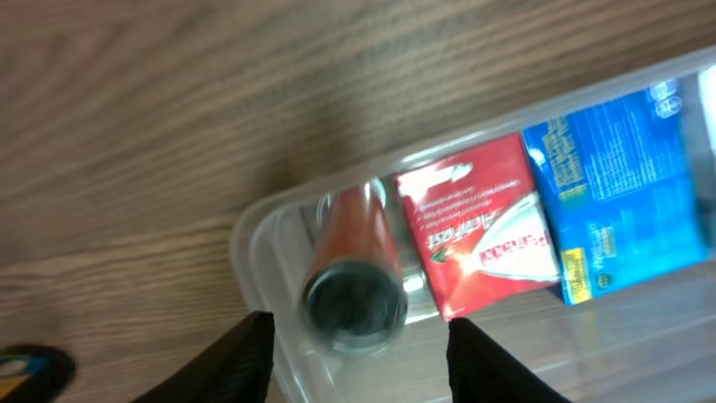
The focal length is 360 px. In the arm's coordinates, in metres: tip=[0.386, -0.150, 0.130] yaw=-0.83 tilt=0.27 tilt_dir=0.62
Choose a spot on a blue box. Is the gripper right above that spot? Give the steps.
Blue box: pixel (608, 160)
Where the gripper would land: (356, 331)
Gap right in the image ≈ 0.134 m
Gap up in the image ≈ 0.039 m
Image right, in the arm's axes = (cos(yaw), sin(yaw)) = (cos(-0.83), sin(-0.83)) = (0.675, -0.738)
Image up, in the arm's axes = (-sin(yaw), cos(yaw)) = (0.738, 0.675)
Move = gap right × image right + gap up × image up = 0.134 × (0.675, -0.738) + 0.039 × (0.738, 0.675) = (0.119, -0.073) m
Goal = tip + move = (0.386, -0.150) + (0.119, -0.073) = (0.505, -0.223) m
Distance to move = √(0.119² + (-0.073)²) = 0.140 m
Lined up (within 0.02 m)? 0.140 ≥ 0.02, so no
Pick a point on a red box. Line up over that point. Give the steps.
Red box: pixel (468, 195)
Where the gripper would land: (356, 331)
Gap right in the image ≈ 0.062 m
Gap up in the image ≈ 0.019 m
Image right, in the arm's axes = (cos(yaw), sin(yaw)) = (cos(-0.83), sin(-0.83)) = (0.675, -0.738)
Image up, in the arm's axes = (-sin(yaw), cos(yaw)) = (0.738, 0.675)
Move = gap right × image right + gap up × image up = 0.062 × (0.675, -0.738) + 0.019 × (0.738, 0.675) = (0.056, -0.033) m
Goal = tip + move = (0.386, -0.150) + (0.056, -0.033) = (0.442, -0.183) m
Distance to move = √(0.056² + (-0.033)²) = 0.065 m
Lined up before moving (within 0.02 m)? 0.065 ≥ 0.02, so no
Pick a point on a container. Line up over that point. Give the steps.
Container: pixel (620, 347)
Where the gripper would land: (356, 331)
Gap right in the image ≈ 0.193 m
Gap up in the image ≈ -0.097 m
Image right, in the arm's axes = (cos(yaw), sin(yaw)) = (cos(-0.83), sin(-0.83)) = (0.675, -0.738)
Image up, in the arm's axes = (-sin(yaw), cos(yaw)) = (0.738, 0.675)
Move = gap right × image right + gap up × image up = 0.193 × (0.675, -0.738) + (-0.097) × (0.738, 0.675) = (0.059, -0.208) m
Goal = tip + move = (0.386, -0.150) + (0.059, -0.208) = (0.445, -0.358) m
Distance to move = √(0.059² + (-0.208)²) = 0.216 m
Lined up before moving (within 0.02 m)? 0.216 ≥ 0.02, so no
